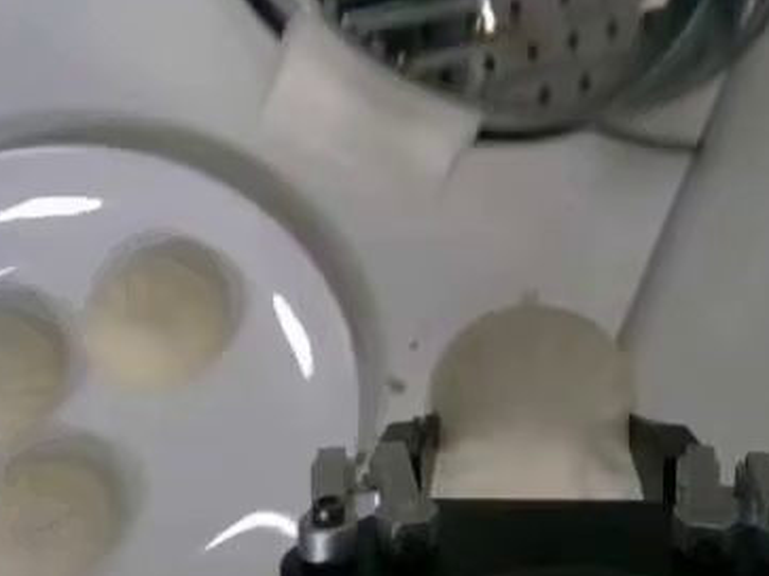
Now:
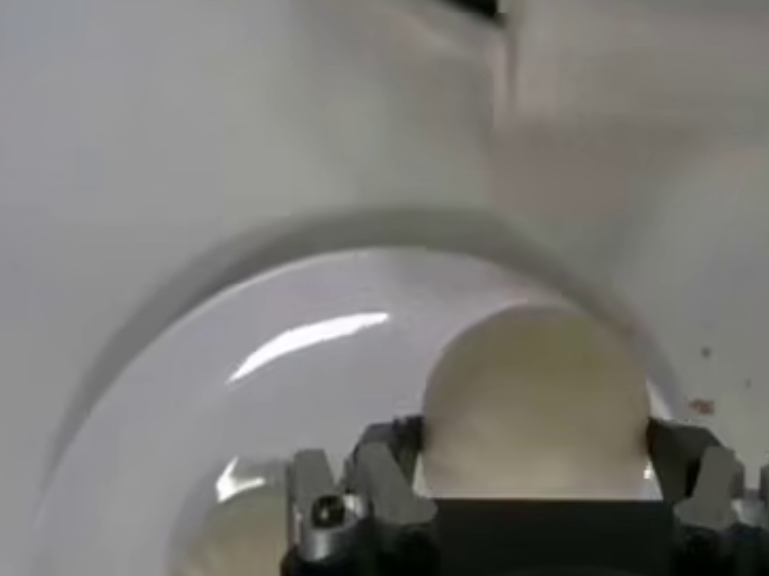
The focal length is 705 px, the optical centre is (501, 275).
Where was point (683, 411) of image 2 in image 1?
[378, 387]
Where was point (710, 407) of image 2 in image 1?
[402, 386]
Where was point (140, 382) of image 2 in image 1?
out of view
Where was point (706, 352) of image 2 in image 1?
[415, 344]
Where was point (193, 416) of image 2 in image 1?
out of view
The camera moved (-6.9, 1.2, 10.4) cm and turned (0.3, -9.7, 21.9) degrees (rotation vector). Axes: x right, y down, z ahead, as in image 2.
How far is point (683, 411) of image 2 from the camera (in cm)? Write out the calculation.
Match in image 1: (378, 387)
Lens distortion: small
With the camera's turn undone = (378, 387) rotated by (-0.3, 9.7, -21.9) degrees = (546, 405)
Shift in x = 546 - 683 = -137 px
Pixels from centre = 546 - 501 = 45 px
Depth = (focal length × move right - pixels from centre × move ahead) / shift = (705 × (-6.9) - 45 × 10.4) / (-137) = (-4864.5 - 468) / (-137) = -5332.5 / (-137) = 38.9 cm
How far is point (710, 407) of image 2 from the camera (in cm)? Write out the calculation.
Match in image 1: (402, 386)
Lens distortion: small
With the camera's turn undone = (402, 386) rotated by (-0.3, 9.7, -21.9) degrees = (568, 396)
Shift in x = 568 - 710 = -142 px
Pixels from centre = 568 - 501 = 67 px
Depth = (focal length × move right - pixels from centre × move ahead) / shift = (705 × (-6.9) - 67 × 10.4) / (-142) = (-4864.5 - 696.8) / (-142) = -5561.3 / (-142) = 39.2 cm
